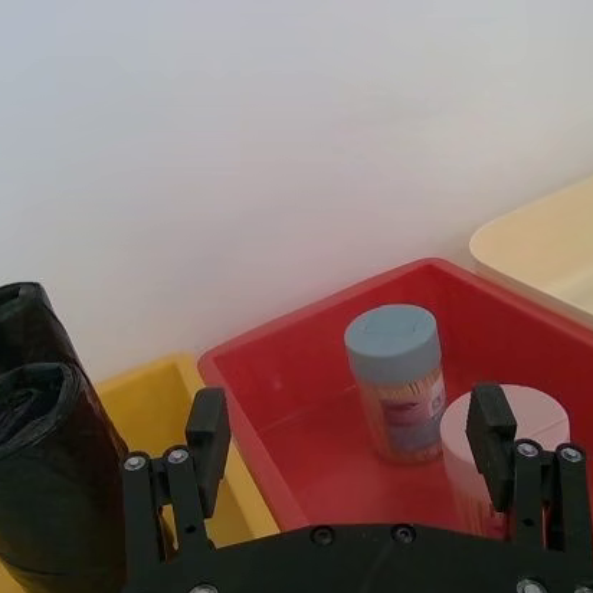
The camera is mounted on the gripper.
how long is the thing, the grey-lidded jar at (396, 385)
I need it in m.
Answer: ~0.090 meters
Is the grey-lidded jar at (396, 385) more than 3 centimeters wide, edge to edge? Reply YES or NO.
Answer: YES
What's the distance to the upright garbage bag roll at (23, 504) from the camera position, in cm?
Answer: ~15.1 centimeters
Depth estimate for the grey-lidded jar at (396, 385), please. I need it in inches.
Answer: ~11.6 inches
